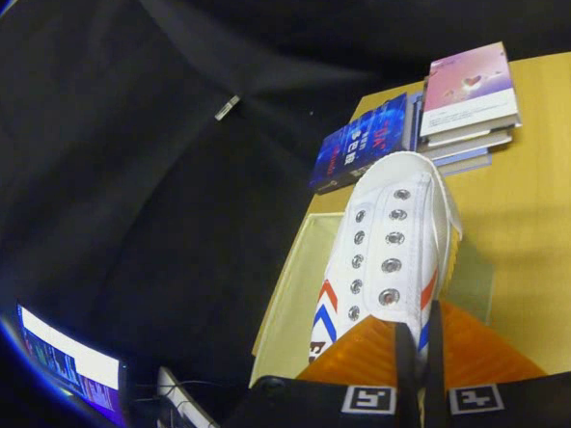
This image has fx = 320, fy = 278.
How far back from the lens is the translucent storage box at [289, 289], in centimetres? 38.0
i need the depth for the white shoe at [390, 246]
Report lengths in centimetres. 15.0
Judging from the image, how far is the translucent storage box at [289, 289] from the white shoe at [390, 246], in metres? 0.250
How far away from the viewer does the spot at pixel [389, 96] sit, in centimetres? 72.2
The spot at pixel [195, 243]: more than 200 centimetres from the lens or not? Nope.
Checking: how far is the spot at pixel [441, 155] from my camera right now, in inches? 17.4
